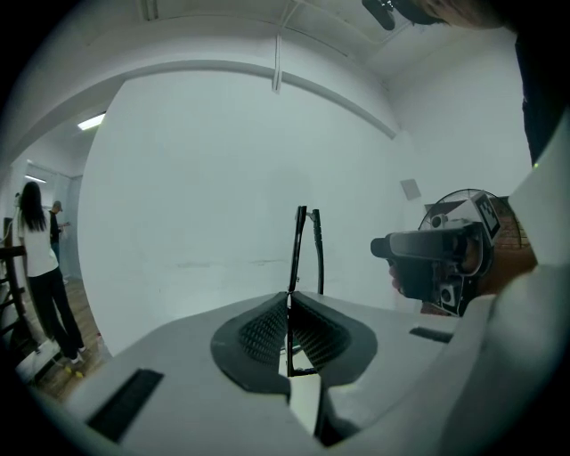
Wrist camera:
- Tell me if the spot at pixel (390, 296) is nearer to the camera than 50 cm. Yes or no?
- no
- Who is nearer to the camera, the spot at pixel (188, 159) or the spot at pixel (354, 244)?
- the spot at pixel (188, 159)
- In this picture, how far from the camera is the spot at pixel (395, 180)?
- 100.3 cm
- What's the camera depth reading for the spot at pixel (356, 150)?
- 80.7 cm
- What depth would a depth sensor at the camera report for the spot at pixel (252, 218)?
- 56.1 cm
